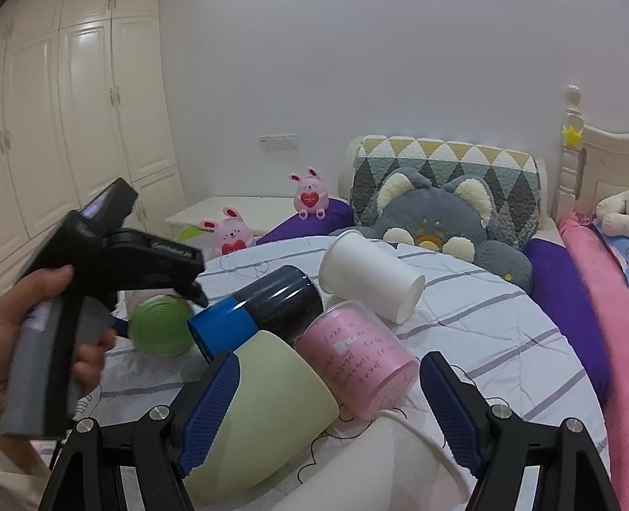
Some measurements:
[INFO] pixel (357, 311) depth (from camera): 7.5 inches
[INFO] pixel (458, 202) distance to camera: 28.5 inches
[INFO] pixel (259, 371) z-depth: 5.5 inches
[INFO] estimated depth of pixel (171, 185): 70.6 inches
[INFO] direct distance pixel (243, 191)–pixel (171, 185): 25.1 inches
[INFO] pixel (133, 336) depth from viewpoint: 7.8 inches
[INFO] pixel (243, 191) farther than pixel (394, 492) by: 59.5 inches
